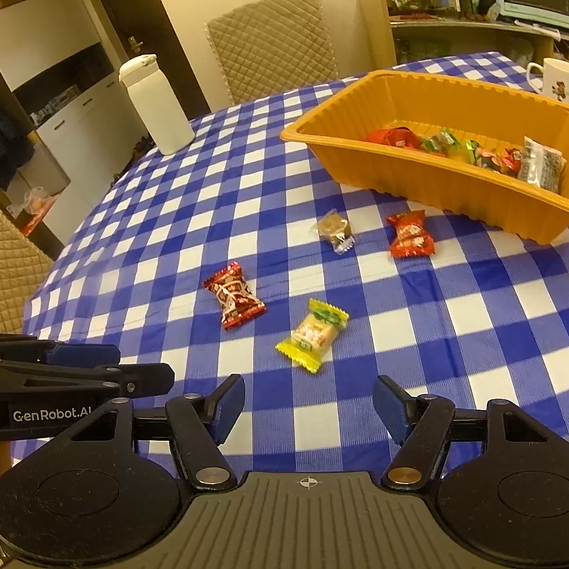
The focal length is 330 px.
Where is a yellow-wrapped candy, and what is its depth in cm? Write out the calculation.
Location: (312, 338)
Edges: (294, 361), (331, 305)
Size in the image = √((331 − 294)² + (361 − 305)²) = 67 px
Physical size ≈ 4.5 cm
Depth = focal length × physical size / size in the image = 330 × 4.5 / 67 = 22.2 cm
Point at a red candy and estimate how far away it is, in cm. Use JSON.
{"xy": [414, 241], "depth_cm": 23.4}
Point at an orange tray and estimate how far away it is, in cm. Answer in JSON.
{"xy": [492, 115], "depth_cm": 28.9}
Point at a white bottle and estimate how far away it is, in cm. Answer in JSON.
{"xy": [152, 95], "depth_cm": 39.8}
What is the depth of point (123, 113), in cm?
221.5
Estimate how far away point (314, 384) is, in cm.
20.4
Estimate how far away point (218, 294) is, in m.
0.249
